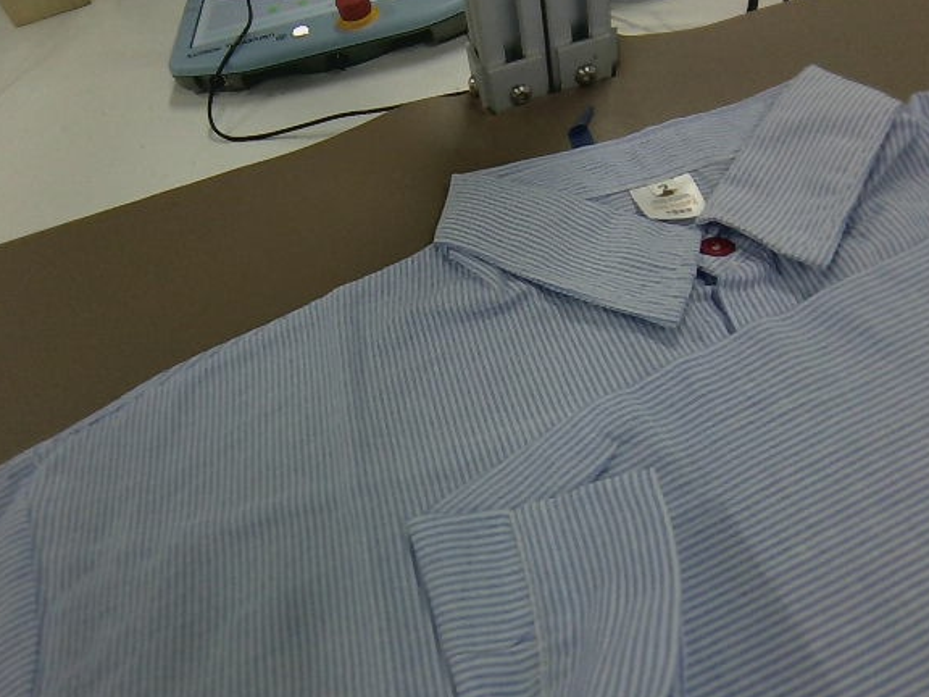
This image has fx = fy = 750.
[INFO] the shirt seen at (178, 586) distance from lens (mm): 236
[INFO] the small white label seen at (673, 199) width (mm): 26
